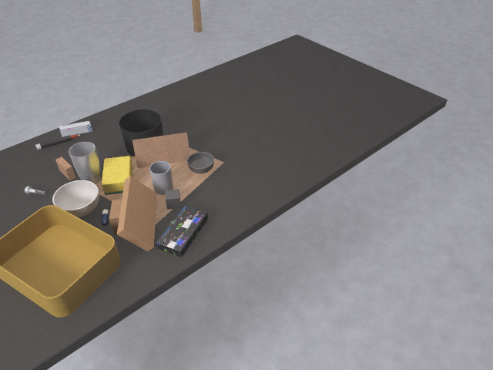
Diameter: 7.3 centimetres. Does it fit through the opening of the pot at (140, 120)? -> yes
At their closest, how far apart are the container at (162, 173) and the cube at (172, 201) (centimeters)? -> 2.0 centimetres
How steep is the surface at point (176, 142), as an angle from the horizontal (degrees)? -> 64 degrees
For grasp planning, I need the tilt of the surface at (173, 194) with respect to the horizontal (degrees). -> 1 degree
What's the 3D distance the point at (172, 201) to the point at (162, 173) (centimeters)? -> 10.5 centimetres
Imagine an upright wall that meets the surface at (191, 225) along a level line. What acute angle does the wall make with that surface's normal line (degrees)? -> 0 degrees
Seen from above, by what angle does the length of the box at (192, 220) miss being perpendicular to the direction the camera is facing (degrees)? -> 66 degrees
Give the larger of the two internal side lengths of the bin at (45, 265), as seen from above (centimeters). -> 21.4 centimetres
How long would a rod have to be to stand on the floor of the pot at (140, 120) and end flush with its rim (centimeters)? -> 8.3 centimetres
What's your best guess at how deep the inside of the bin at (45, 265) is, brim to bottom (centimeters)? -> 6.3 centimetres
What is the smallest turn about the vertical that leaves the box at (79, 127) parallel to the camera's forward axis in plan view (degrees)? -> 72 degrees
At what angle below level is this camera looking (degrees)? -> 42 degrees
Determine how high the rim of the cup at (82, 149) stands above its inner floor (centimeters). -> 9.7 centimetres
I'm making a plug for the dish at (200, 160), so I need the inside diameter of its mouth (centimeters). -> 6.7 centimetres
